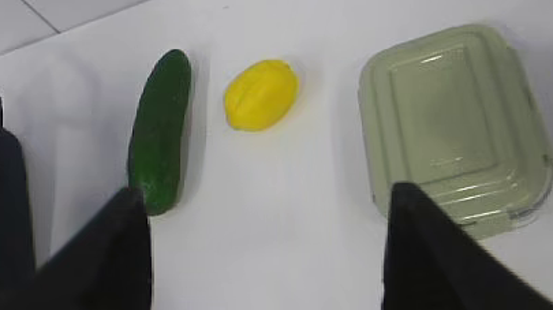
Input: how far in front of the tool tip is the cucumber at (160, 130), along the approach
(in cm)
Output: Around 38.8 cm to go.
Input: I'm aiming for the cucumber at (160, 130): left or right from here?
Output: Looks like left.
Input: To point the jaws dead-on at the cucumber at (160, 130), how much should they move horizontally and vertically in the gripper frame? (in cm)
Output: Shift 7.7 cm left and 18.4 cm down.
